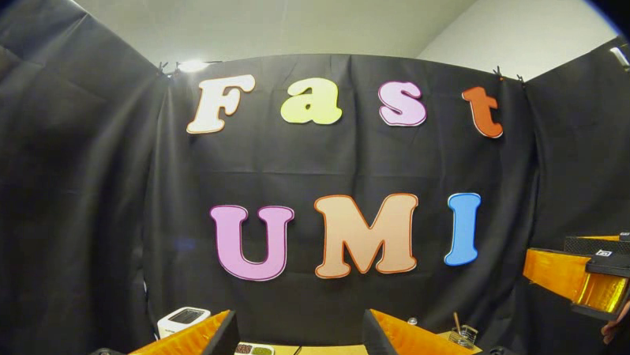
Q: What is the true 3D distance from the surface at 270,193 to the surface at 290,320? (in millimetres)
A: It comes to 514 mm.
Q: Which is more close to camera, the surface at 451,156 or the surface at 290,320?
A: The surface at 290,320 is the nearer one.
Q: 940 mm — is the surface at 481,43 closer than that to the camera? Write 1 for yes and 0 for no.
A: 0
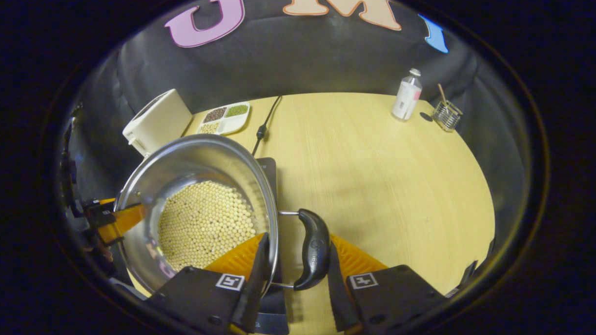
Q: What is the true 3D distance from the surface at 251,250 to the surface at 238,205? (in millimetres)
A: It comes to 92 mm.
Q: Which is more close to camera, the surface at 238,273 or the surface at 326,258?
A: The surface at 238,273 is the nearer one.
Q: 100 mm — is the surface at 162,177 closer than that to the camera? Write 1 for yes and 0 for no.
A: 0
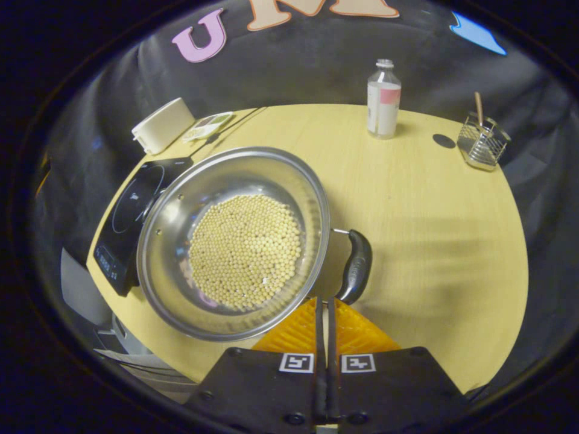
Q: What is the true 3D distance from the surface at 186,161 to the surface at 383,327? (in millimetres)
A: It comes to 415 mm.
Q: Which is more close to camera, the surface at 254,150 or the surface at 383,327?
A: The surface at 383,327 is the nearer one.
Q: 200 mm — is the surface at 326,135 closer than that to the camera? Write 1 for yes and 0 for no.
A: 0
